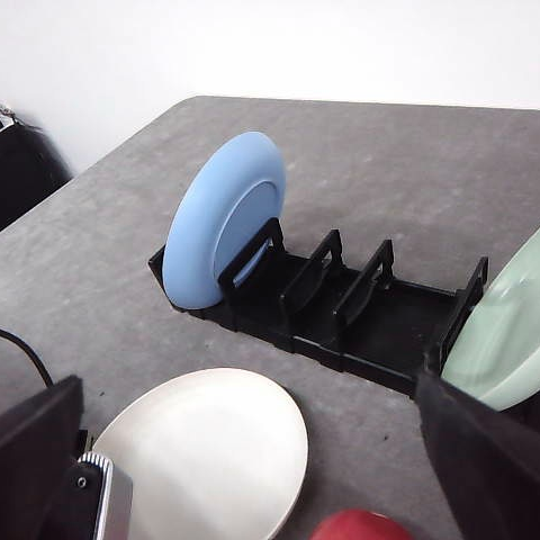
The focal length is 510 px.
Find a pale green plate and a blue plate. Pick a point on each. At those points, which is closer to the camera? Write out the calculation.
Pale green plate: pixel (539, 315), depth: about 41.3 cm
Blue plate: pixel (218, 219), depth: about 46.6 cm
Comparison: 41.3 < 46.6
Closer to the camera: pale green plate
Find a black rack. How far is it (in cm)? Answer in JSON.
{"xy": [353, 309], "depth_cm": 47.6}
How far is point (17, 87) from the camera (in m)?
1.592
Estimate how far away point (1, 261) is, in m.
0.830
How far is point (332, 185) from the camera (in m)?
0.713
